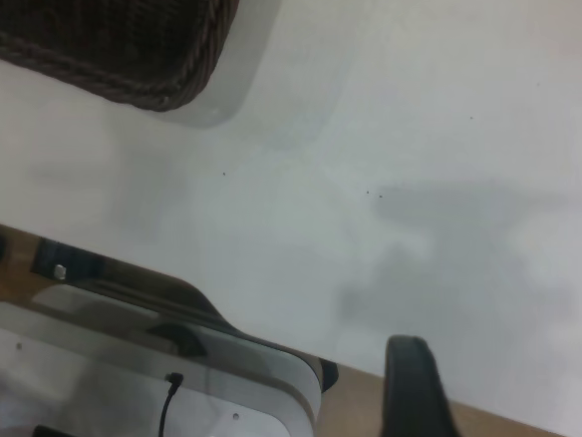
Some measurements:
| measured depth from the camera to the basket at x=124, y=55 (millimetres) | 418 |
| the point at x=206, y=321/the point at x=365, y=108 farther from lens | point at x=206, y=321 |
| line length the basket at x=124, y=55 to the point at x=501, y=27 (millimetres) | 263 |
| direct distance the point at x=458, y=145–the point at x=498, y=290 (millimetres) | 109 |
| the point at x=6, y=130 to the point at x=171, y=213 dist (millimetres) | 145 |
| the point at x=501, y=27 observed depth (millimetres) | 434 |
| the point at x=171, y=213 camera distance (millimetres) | 463 |
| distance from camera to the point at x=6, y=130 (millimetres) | 475 |
